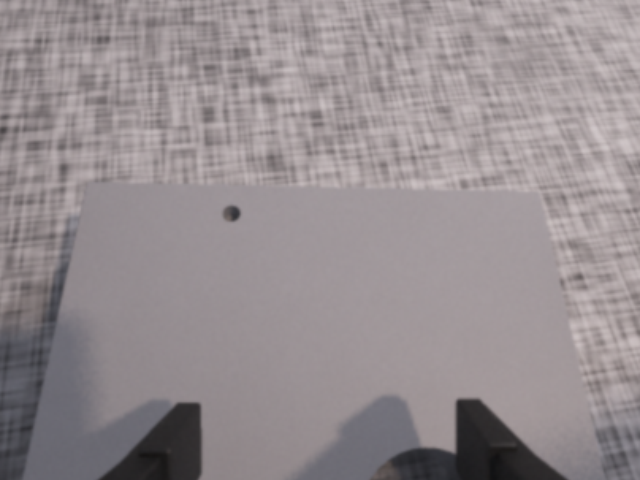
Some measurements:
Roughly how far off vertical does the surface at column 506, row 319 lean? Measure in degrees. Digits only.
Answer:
90
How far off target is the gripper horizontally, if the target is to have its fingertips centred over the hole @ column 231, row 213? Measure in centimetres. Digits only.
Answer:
7
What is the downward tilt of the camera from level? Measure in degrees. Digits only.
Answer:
68
